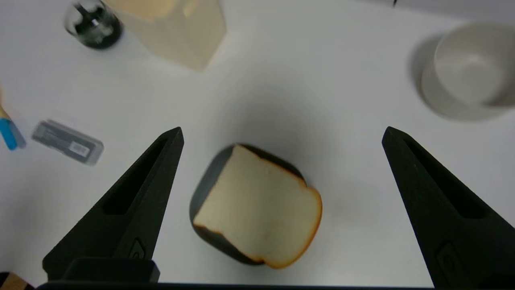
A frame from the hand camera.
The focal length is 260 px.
Operator: What depth would a depth sensor at the camera report for the bowl seen at (467, 68)?
1: 13.5 in
2: 7.2 in
Robot: 1
Operator: Give me the width of the bread seen at (257, 209), please.
1: 2.5 in
2: 5.0 in
3: 3.6 in
Robot: 2
Operator: What's the camera depth reading for the bread seen at (257, 209)?
1: 11.7 in
2: 20.9 in
Robot: 1
